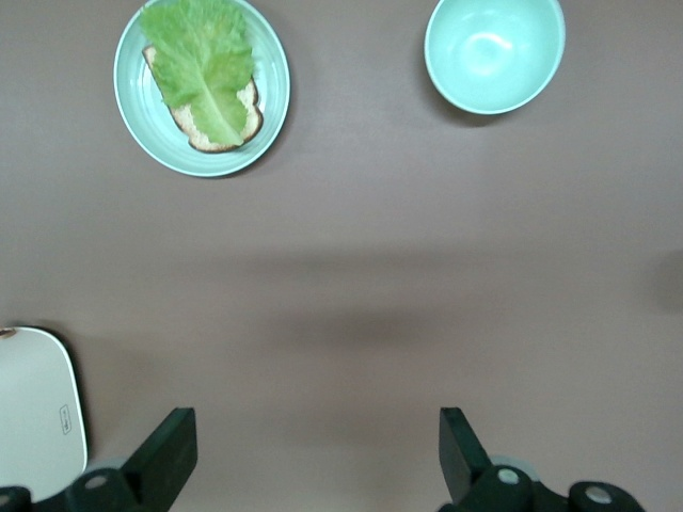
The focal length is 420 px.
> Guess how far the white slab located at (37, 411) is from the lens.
50.2cm
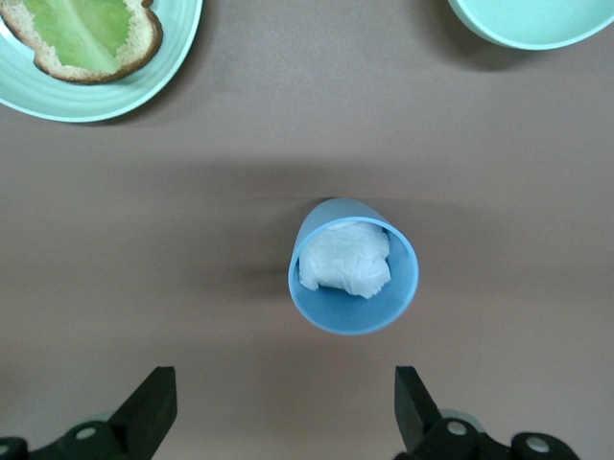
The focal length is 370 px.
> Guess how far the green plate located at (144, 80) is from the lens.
27.0cm
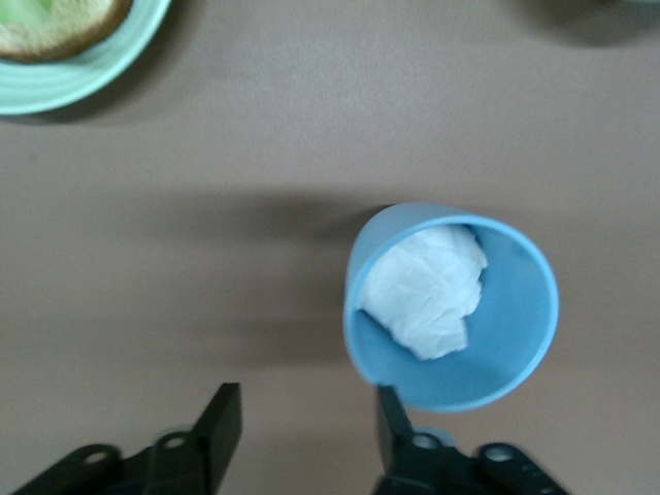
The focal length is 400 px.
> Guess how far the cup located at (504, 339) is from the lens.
15.6cm
